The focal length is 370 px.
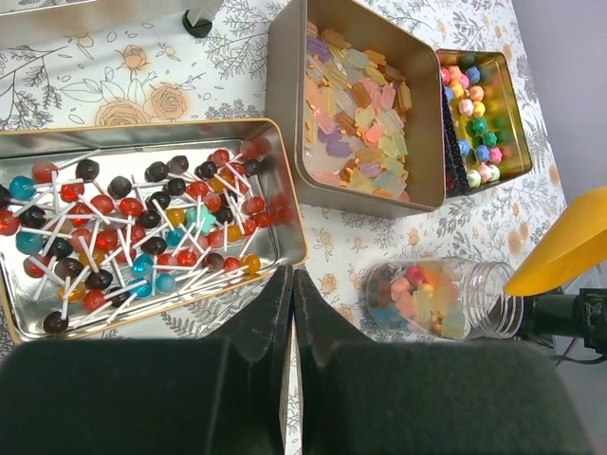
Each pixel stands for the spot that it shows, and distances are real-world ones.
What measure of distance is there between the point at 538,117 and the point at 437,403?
0.807 meters

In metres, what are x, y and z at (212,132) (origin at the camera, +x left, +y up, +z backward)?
(0.064, 0.076, -0.284)

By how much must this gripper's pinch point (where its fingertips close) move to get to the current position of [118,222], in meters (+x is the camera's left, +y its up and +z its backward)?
(0.117, 0.024, -0.096)

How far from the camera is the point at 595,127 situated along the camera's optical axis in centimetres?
67.0

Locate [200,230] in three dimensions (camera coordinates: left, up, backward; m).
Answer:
(0.071, 0.000, -0.277)

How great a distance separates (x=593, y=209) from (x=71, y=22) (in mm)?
382

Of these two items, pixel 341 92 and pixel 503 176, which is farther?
pixel 503 176

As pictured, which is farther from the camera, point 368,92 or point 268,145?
point 368,92

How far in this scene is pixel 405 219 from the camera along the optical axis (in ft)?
1.424

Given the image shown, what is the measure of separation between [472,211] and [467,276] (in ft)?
0.778

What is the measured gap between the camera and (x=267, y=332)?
0.268 feet

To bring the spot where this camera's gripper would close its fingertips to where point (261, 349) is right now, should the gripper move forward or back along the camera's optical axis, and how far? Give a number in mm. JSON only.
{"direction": "back", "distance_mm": 81}

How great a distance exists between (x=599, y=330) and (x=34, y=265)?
0.619 m

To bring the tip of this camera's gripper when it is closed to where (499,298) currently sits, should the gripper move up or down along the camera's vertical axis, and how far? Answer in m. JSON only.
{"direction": "down", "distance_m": 0.036}

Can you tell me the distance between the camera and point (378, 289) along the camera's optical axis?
1.173 feet

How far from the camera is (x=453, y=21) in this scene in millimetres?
545

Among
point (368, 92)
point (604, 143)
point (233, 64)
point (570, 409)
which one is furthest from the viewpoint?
point (604, 143)

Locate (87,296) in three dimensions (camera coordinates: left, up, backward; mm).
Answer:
(133, -42, -235)

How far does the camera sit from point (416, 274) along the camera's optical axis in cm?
34.3

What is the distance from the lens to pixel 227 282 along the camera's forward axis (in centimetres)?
29.6

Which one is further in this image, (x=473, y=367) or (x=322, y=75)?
(x=322, y=75)

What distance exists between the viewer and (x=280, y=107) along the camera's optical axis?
0.316m

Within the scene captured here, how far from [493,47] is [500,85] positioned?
13.3 cm

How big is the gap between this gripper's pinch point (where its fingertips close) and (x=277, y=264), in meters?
0.171

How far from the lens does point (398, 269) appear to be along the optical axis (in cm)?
36.1

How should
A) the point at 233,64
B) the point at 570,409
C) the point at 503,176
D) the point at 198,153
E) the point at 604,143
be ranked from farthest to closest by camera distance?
the point at 604,143, the point at 503,176, the point at 233,64, the point at 198,153, the point at 570,409

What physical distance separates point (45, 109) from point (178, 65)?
105 millimetres
